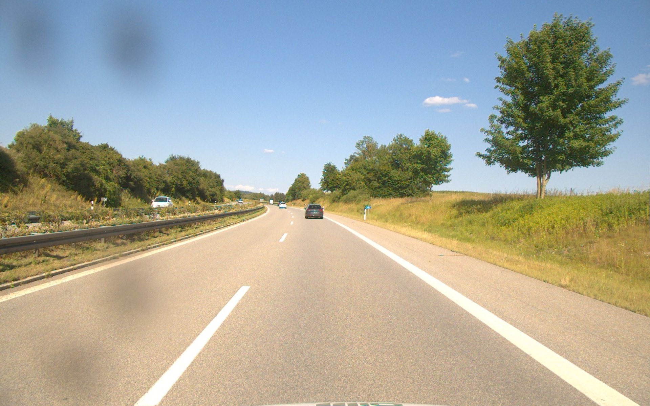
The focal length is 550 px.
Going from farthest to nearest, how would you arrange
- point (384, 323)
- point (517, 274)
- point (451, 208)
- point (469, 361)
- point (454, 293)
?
point (451, 208) → point (517, 274) → point (454, 293) → point (384, 323) → point (469, 361)

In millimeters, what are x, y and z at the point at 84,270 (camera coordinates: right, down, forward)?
(-5701, 1567, 12696)

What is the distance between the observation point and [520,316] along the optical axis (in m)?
7.59

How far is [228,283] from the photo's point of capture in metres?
10.7

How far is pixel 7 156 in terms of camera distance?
4555 cm

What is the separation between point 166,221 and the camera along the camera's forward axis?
23951mm

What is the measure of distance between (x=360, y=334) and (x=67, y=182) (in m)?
56.5

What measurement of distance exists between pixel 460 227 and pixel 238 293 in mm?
24974

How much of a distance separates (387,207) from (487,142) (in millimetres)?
31571

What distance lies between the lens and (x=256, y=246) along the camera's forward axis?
20.1m

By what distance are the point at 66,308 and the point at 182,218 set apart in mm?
19165

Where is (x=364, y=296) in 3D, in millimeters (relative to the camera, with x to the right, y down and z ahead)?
(578, 1558, 9249)

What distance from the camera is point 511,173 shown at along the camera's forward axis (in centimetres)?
3407

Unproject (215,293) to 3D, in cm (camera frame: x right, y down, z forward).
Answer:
(-201, 156, 957)

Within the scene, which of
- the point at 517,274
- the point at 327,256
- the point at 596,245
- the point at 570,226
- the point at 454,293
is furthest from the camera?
the point at 570,226

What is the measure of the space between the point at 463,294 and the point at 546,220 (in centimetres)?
1562

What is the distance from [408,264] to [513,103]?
20.6m

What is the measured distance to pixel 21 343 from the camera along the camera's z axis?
20.0 ft

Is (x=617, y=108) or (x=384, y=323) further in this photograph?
(x=617, y=108)

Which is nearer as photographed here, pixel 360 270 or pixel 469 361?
pixel 469 361

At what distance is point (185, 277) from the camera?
11.4 meters

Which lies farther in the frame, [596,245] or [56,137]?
[56,137]

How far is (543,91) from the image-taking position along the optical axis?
29235mm
